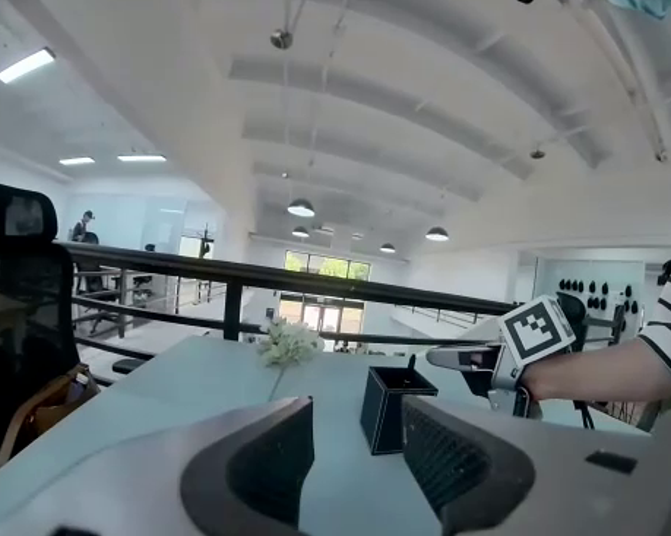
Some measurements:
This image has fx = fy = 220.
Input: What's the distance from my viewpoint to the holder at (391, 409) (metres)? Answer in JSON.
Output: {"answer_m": 0.272}
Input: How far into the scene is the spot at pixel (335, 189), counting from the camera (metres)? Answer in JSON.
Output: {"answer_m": 5.675}
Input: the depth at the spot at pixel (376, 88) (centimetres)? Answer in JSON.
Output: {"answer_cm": 294.3}
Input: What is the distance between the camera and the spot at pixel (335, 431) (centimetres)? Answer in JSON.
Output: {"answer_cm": 32.9}
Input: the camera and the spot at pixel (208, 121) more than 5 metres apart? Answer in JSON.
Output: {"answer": false}
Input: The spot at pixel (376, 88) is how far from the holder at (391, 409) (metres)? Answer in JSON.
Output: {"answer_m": 4.068}
